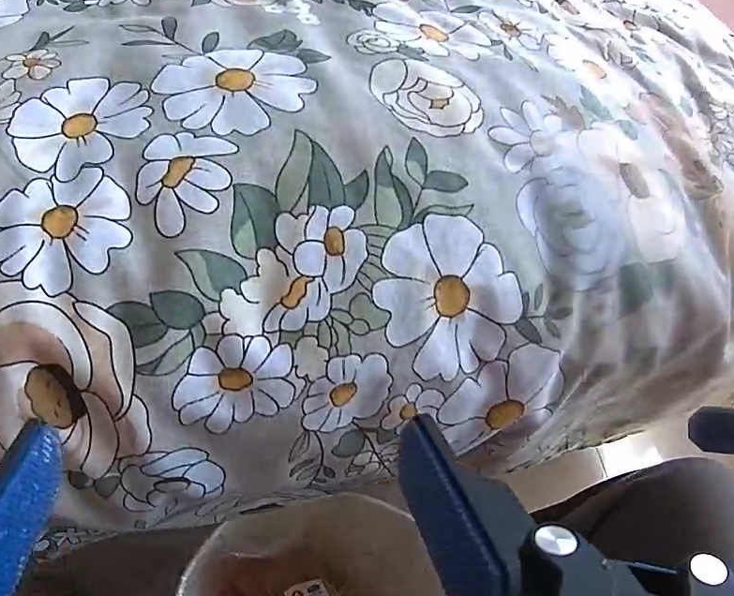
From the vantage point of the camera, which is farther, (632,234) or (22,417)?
(632,234)

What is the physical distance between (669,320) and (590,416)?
153mm

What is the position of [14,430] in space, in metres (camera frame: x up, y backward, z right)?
(-0.057, -0.198, -0.141)

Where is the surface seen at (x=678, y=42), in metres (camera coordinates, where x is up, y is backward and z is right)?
(0.266, -0.519, 0.358)

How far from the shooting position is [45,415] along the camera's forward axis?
20.5 cm

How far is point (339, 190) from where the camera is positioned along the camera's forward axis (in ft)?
0.845

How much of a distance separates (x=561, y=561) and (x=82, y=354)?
19.3cm

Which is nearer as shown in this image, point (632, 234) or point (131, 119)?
point (131, 119)

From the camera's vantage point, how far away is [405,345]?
0.841 ft

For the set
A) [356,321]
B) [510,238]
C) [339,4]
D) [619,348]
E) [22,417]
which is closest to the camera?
[22,417]

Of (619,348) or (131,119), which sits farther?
(619,348)

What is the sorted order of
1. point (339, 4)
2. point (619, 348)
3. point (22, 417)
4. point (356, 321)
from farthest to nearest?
point (339, 4)
point (619, 348)
point (356, 321)
point (22, 417)

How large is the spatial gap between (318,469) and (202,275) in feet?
0.375

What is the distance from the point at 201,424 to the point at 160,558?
49.4 centimetres

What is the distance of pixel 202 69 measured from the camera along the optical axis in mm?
279

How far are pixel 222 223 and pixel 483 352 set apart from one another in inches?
5.38

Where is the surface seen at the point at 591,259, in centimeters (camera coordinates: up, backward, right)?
(1.9, -28.9, 12.0)

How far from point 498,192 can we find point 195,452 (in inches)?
7.54

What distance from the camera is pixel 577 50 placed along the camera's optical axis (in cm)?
39.7

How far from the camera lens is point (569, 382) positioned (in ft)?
1.005

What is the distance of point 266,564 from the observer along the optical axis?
622 mm

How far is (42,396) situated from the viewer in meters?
0.204

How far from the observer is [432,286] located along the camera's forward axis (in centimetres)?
26.0
